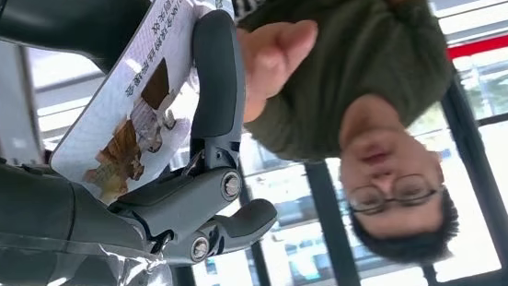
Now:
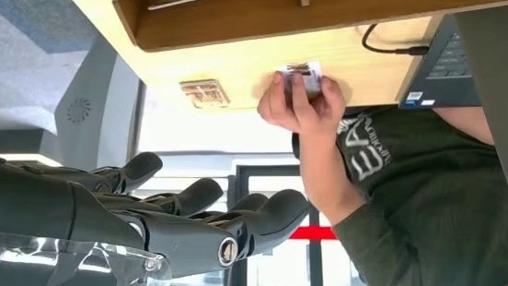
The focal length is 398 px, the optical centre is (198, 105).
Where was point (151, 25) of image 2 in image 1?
out of view
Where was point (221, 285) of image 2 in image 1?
hidden
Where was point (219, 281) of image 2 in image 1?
hidden
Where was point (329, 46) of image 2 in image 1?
out of view
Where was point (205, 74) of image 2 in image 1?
out of view
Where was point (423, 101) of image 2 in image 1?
out of view
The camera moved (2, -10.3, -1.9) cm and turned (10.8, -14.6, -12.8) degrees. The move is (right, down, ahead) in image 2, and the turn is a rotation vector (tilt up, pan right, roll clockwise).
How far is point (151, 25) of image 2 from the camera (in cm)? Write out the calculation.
In image 1: out of view, so can't triangulate
Estimated depth ≈ 22.9 cm
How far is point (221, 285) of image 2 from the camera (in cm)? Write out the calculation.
In image 1: hidden, so can't triangulate
Estimated depth ≈ 318.9 cm
